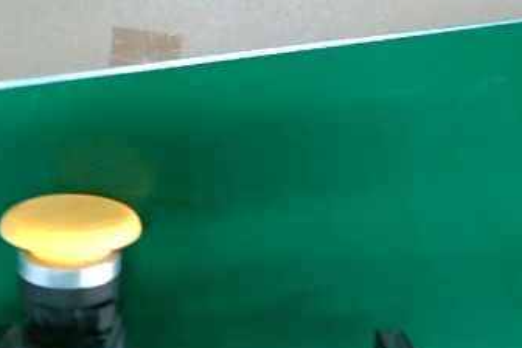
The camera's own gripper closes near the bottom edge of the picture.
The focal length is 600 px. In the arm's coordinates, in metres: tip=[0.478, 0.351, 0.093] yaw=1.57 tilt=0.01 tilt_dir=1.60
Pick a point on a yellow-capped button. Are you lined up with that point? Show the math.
Yellow-capped button: at (69, 230)
Going straight down, the gripper lands at: (207, 301)
Offset right in the picture ≈ -0.038 m
Offset up in the picture ≈ 0.029 m
Picture right, in the arm's axes = (cos(yaw), sin(yaw)) = (cos(1.57), sin(1.57)) = (0.001, 1.000)
Picture up, in the arm's axes = (-sin(yaw), cos(yaw)) = (-1.000, 0.001)
Move = offset right · picture right + offset up · picture up = -0.038 · (0.001, 1.000) + 0.029 · (-1.000, 0.001) = (-0.029, -0.038) m
New position = tip + move = (0.478, 0.351) + (-0.029, -0.038) = (0.449, 0.313) m
Length of the move = √((-0.029)² + (-0.038)²) = 0.048 m
Lined up (within 0.02 m)? 0.048 ≥ 0.02, so no
